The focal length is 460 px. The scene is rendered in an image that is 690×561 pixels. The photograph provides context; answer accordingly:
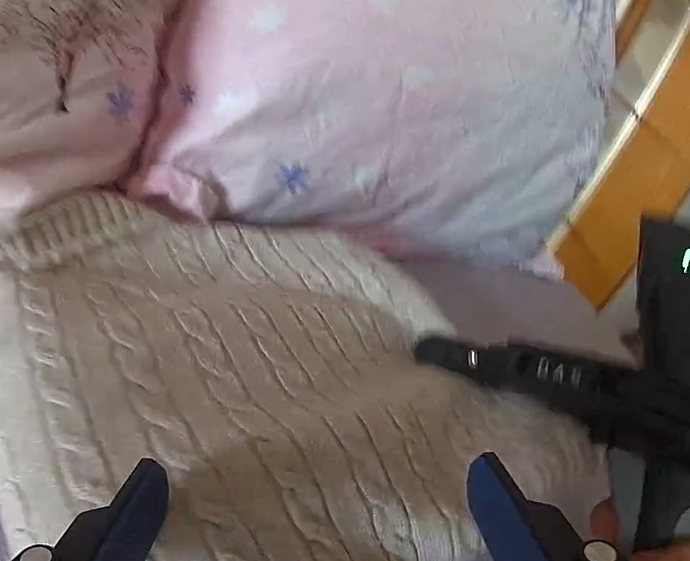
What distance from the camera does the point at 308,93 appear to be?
260 mm

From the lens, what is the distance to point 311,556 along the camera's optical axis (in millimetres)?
128

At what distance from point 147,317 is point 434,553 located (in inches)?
5.98

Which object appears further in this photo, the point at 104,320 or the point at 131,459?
the point at 104,320

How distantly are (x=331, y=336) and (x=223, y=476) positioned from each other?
0.10 meters

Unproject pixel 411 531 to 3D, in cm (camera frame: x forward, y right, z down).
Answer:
(14.8, 2.5, 9.0)

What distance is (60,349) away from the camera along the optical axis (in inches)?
5.95

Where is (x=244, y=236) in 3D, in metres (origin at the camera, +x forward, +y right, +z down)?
(0.275, -0.060, -0.027)

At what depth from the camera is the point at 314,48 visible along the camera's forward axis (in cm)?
24.8

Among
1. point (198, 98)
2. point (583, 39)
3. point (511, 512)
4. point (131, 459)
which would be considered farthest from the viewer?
point (583, 39)

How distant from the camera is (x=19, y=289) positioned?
6.93 inches

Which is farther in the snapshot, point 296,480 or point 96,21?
point 96,21

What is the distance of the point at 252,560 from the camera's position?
11.9 centimetres

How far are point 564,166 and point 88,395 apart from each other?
415 mm

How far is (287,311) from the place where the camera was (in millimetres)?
224

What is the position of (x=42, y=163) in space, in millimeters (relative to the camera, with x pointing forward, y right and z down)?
(203, -158, -68)

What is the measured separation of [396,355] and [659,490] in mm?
145

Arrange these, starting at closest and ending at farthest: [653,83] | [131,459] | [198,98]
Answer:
[131,459]
[198,98]
[653,83]

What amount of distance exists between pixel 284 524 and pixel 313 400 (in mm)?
56

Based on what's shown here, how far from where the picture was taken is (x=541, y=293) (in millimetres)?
497

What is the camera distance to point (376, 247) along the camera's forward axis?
402 mm

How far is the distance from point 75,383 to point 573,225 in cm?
169.3
